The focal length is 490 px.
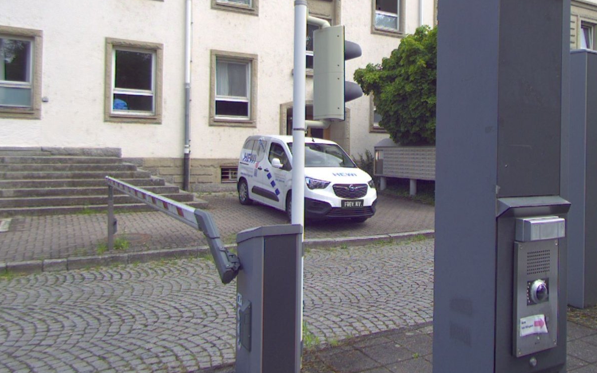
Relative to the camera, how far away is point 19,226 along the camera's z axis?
9098mm

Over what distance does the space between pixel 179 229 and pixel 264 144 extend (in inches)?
125

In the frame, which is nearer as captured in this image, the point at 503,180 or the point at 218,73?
the point at 218,73

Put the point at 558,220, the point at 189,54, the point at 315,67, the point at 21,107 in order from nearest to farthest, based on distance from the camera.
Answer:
1. the point at 315,67
2. the point at 558,220
3. the point at 21,107
4. the point at 189,54

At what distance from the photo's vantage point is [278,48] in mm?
16122

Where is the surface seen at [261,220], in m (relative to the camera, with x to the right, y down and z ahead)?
(-0.76, 0.66, 10.35)

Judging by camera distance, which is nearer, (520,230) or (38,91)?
(520,230)

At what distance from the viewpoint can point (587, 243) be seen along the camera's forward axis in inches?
327

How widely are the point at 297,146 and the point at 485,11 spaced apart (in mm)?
1944

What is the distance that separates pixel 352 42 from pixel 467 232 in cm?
811

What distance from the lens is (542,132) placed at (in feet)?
4.29

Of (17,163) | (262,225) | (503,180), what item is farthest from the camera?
(503,180)

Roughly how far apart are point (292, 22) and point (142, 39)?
12576 mm

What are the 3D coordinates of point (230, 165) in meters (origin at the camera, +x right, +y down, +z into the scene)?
(-2.15, -0.66, 16.07)

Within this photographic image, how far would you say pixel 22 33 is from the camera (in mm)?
13201

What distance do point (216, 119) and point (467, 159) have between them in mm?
9851

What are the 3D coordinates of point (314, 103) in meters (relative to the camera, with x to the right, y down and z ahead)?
(0.10, -0.51, 3.12)

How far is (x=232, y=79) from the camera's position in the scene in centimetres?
1841

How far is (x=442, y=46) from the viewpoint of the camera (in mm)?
1281

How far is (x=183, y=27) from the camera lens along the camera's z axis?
14.7 metres

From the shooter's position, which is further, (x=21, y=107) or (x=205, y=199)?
(x=21, y=107)

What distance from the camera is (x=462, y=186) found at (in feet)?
49.1

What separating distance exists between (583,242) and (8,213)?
423 inches
